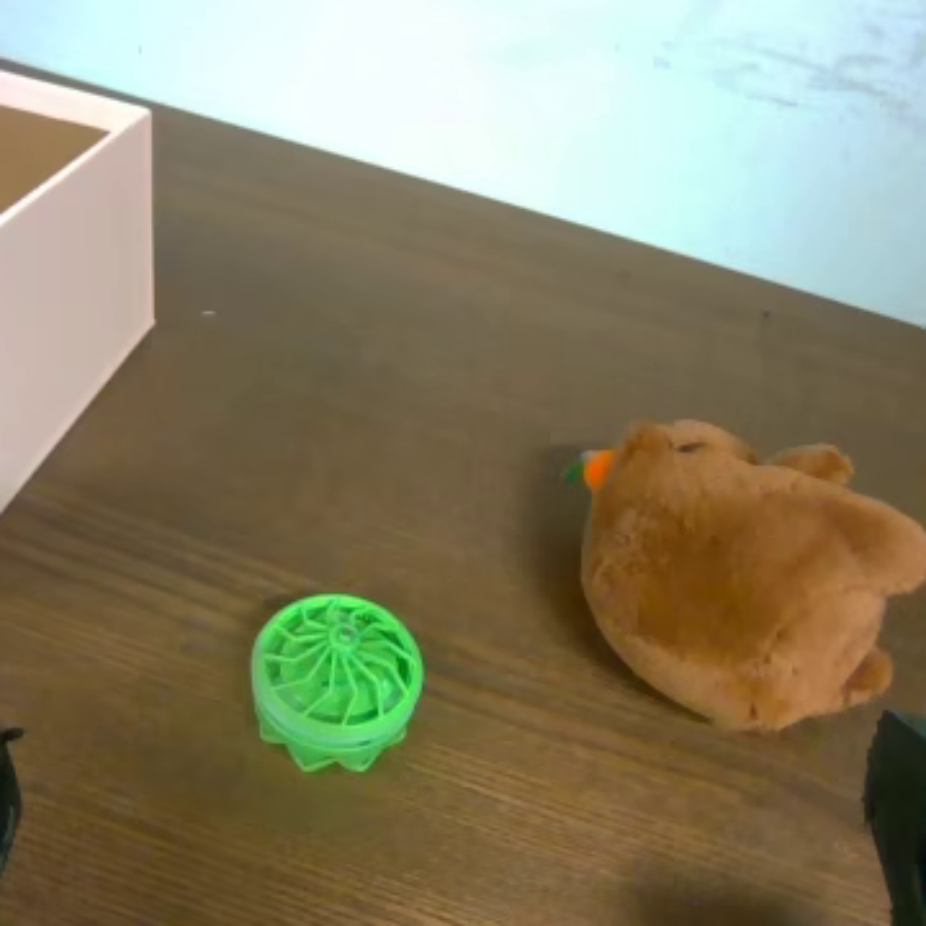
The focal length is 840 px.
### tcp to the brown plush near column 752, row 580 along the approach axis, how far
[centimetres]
Around 14.1 cm forward.

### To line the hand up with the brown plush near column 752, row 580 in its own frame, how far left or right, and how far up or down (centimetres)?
It's 9.9 cm to the right and 6.5 cm down in the gripper's frame.

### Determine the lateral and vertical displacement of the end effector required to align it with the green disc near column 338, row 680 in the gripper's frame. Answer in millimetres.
To line the gripper up with the green disc near column 338, row 680 in its own frame, it should move 25 mm to the left and 91 mm down.

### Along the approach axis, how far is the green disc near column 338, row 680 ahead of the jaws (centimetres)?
Close to 12.6 cm.

